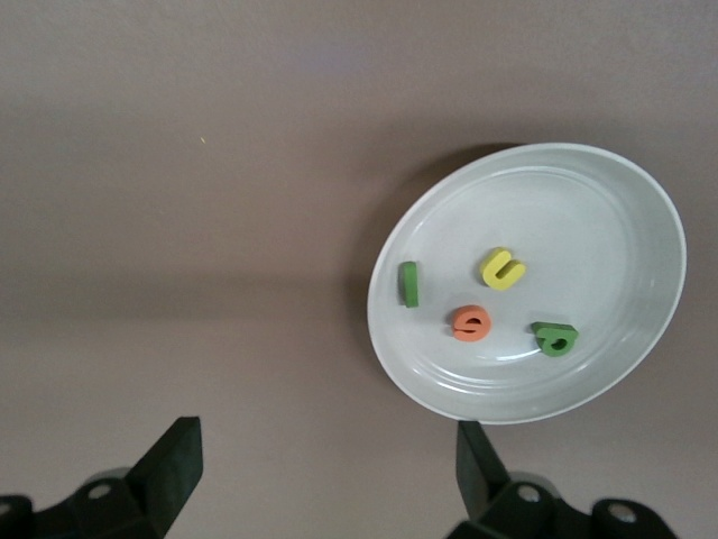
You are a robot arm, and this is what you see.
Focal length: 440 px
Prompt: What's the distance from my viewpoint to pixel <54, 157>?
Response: Somewhere near 24.7 cm.

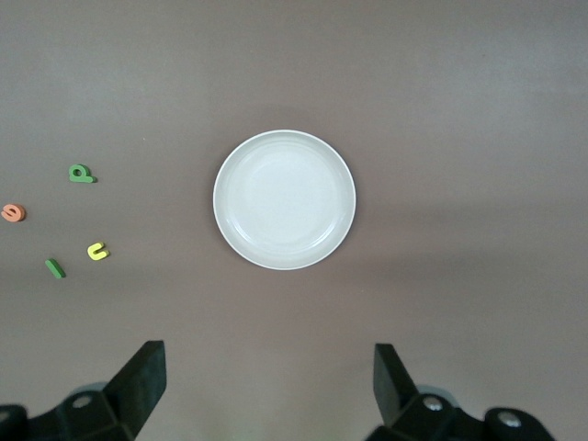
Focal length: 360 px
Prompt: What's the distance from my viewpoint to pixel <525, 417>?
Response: Somewhere near 9.5 cm.

